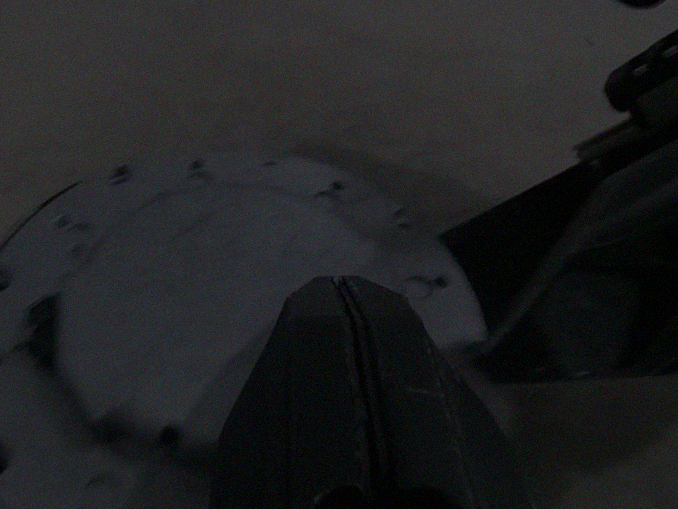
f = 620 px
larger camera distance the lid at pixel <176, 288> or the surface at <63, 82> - the surface at <63, 82>
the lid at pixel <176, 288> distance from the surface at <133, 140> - 8.7 cm
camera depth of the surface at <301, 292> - 9.0 cm
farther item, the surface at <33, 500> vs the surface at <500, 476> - the surface at <33, 500>
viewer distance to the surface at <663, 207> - 8.8 cm
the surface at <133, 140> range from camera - 17.8 cm
